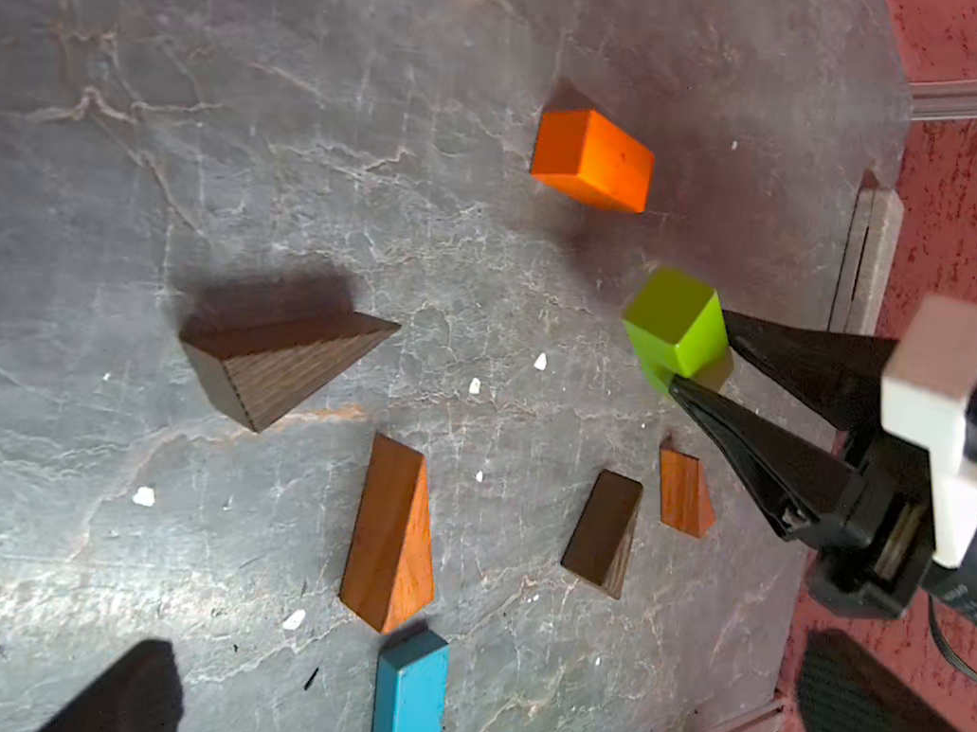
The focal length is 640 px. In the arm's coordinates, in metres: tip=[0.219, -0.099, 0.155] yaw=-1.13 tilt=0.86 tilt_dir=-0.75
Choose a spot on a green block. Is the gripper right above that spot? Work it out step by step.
Green block: at (671, 315)
Spot straight below the gripper: (140, 421)
Error right in the picture ~ 0.178 m
Error up in the picture ~ 0.013 m
Picture right, in the arm's axes = (cos(yaw), sin(yaw)) = (cos(-1.13), sin(-1.13)) = (0.427, -0.904)
Picture up, in the arm's axes = (-sin(yaw), cos(yaw)) = (0.904, 0.427)
Move = error right * picture right + error up * picture up = 0.178 * (0.427, -0.904) + 0.013 * (0.904, 0.427) = (0.088, -0.155) m
New position = tip + move = (0.219, -0.099) + (0.088, -0.155) = (0.307, -0.254) m
Distance to move = sqrt(0.088**2 + (-0.155)**2) = 0.178 m
Lined up (within 0.02 m)? 0.178 >= 0.02, so no
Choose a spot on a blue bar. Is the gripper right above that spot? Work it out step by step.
Blue bar: at (412, 667)
Spot straight below the gripper: (140, 421)
Error right in the picture ~ 0.091 m
Error up in the picture ~ -0.126 m
Picture right, in the arm's axes = (cos(yaw), sin(yaw)) = (cos(-1.13), sin(-1.13)) = (0.427, -0.904)
Picture up, in the arm's axes = (-sin(yaw), cos(yaw)) = (0.904, 0.427)
Move = error right * picture right + error up * picture up = 0.091 * (0.427, -0.904) + (-0.126) * (0.904, 0.427) = (-0.075, -0.136) m
New position = tip + move = (0.219, -0.099) + (-0.075, -0.136) = (0.144, -0.235) m
Distance to move = sqrt((-0.075)**2 + (-0.136)**2) = 0.155 m
Lined up (within 0.02 m)? 0.155 >= 0.02, so no
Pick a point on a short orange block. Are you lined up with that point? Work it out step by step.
Short orange block: at (595, 165)
Spot straight below the gripper: (140, 421)
Error right in the picture ~ 0.188 m
Error up in the picture ~ 0.071 m
Picture right, in the arm's axes = (cos(yaw), sin(yaw)) = (cos(-1.13), sin(-1.13)) = (0.427, -0.904)
Picture up, in the arm's axes = (-sin(yaw), cos(yaw)) = (0.904, 0.427)
Move = error right * picture right + error up * picture up = 0.188 * (0.427, -0.904) + 0.071 * (0.904, 0.427) = (0.144, -0.140) m
New position = tip + move = (0.219, -0.099) + (0.144, -0.140) = (0.363, -0.239) m
Distance to move = sqrt(0.144**2 + (-0.140)**2) = 0.201 m
Lined up (within 0.02 m)? 0.201 >= 0.02, so no
